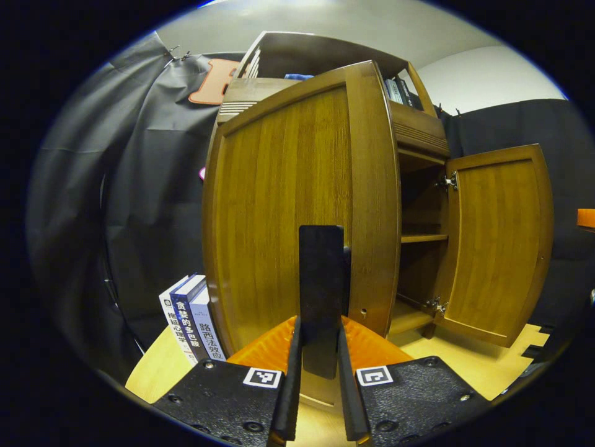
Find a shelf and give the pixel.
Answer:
(424, 238)

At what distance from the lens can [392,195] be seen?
11.6 cm

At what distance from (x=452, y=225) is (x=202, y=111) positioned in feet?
2.920

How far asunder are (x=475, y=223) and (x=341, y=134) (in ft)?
1.330

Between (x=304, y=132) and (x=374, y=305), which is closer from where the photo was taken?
(x=374, y=305)

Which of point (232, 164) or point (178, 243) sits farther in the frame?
point (178, 243)

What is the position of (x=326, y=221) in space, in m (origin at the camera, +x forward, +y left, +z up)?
(0.147, -0.022, 0.001)

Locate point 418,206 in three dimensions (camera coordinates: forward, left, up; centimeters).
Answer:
(50.7, -35.7, 6.0)

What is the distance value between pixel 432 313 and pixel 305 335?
0.539m

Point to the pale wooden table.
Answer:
(156,372)

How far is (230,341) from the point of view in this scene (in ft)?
0.887

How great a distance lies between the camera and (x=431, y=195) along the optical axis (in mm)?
447

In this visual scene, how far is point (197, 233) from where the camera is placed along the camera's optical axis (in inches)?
23.24

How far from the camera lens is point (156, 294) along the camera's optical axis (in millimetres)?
503

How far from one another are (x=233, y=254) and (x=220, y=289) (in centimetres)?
8.0

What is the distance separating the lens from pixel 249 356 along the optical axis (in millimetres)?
80

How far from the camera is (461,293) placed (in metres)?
0.339

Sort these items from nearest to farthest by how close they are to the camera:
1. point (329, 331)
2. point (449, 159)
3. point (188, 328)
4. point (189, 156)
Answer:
point (329, 331)
point (188, 328)
point (449, 159)
point (189, 156)

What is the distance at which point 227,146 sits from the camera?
24.7cm
